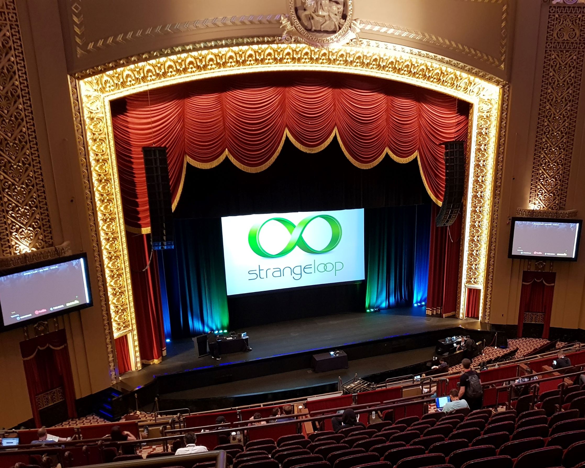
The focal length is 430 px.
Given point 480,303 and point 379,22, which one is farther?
point 480,303

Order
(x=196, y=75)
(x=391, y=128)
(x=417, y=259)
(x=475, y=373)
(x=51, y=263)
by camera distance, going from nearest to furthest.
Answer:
1. (x=475, y=373)
2. (x=51, y=263)
3. (x=196, y=75)
4. (x=391, y=128)
5. (x=417, y=259)

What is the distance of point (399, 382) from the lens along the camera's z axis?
8.12 m

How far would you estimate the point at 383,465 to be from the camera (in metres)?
3.35

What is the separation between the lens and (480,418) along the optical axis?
4641 millimetres

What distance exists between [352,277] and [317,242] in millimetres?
1465

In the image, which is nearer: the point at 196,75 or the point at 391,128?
the point at 196,75

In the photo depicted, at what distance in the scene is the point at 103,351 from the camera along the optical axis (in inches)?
300

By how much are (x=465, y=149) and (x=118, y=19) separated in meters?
7.70

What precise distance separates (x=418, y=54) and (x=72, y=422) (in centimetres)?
924

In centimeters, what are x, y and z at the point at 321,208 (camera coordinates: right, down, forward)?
(68, -60, 1003)

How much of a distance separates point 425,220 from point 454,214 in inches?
82.2

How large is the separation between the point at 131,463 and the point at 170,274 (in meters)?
8.73

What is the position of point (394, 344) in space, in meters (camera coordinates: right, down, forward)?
(2.31, 2.51, 9.73)

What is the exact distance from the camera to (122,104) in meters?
7.78

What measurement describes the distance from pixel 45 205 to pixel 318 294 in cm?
672

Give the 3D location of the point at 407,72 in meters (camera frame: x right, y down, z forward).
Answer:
(2.42, -3.39, 8.98)

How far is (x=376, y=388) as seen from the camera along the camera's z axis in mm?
7375

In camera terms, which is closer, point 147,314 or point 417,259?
point 147,314

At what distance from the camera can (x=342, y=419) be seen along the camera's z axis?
5141 millimetres

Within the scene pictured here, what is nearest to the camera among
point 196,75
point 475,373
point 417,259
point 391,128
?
point 475,373

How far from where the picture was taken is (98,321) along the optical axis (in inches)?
297

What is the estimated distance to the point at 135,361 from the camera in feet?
27.7
